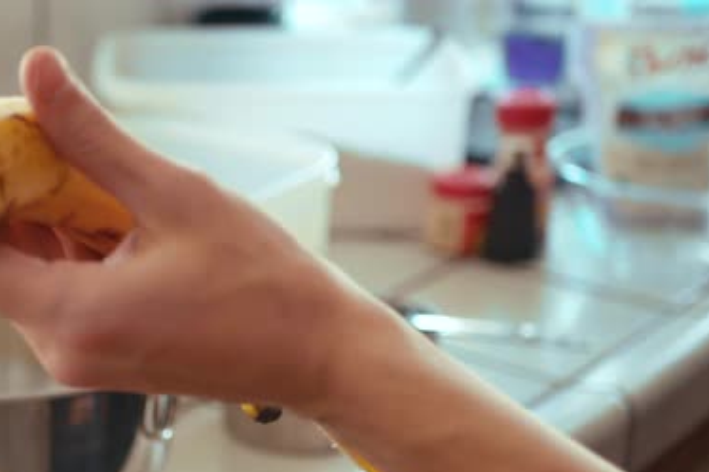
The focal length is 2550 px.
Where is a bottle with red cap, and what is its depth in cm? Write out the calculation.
Position in the image: (527, 141)
Edges: (520, 90), (541, 236)
Apparent size = sqrt((541 - 520)^2 + (236 - 90)^2) = 148 px
Physical size: about 11.4 cm
Depth = focal length * physical size / apparent size = 2550 * 11.4 / 148 = 196.4 cm
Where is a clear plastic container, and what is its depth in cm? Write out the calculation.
Position in the image: (302, 84)
Edges: (93, 61), (469, 103)
Apparent size = sqrt((469 - 93)^2 + (103 - 61)^2) = 378 px
Physical size: about 30.5 cm
Depth = focal length * physical size / apparent size = 2550 * 30.5 / 378 = 205.8 cm
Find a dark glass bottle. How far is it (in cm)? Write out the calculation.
Position in the image: (512, 218)
Edges: (509, 262), (520, 154)
Apparent size = sqrt((520 - 509)^2 + (262 - 154)^2) = 109 px
Physical size: about 8.4 cm
Depth = focal length * physical size / apparent size = 2550 * 8.4 / 109 = 196.5 cm
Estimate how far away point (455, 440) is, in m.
1.288
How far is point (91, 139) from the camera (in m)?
1.215
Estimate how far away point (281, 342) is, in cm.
123.8
